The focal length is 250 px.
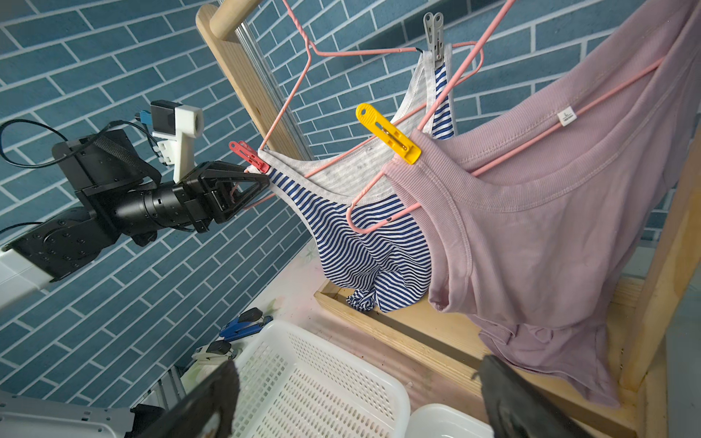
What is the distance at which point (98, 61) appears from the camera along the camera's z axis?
21.83 inches

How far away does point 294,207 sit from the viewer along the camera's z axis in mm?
397

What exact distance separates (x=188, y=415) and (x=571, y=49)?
22.52 inches

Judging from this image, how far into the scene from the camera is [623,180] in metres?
0.241

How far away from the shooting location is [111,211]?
1.001ft

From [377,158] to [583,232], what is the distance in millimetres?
250

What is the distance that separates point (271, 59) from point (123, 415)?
872mm

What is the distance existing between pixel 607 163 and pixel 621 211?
0.205ft

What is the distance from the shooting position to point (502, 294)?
11.79 inches

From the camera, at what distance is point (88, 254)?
0.996 ft

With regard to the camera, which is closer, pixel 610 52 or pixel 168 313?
pixel 610 52

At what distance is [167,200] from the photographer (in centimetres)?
30.7

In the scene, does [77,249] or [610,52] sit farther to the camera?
[77,249]

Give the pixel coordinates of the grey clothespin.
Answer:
(434, 35)

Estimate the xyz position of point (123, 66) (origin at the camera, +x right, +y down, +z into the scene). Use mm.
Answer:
(-547, -356, 584)

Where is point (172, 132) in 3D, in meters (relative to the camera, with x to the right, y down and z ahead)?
(-0.220, -0.108, 0.299)

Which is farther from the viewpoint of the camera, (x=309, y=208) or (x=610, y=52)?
(x=309, y=208)

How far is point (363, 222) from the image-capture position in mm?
409
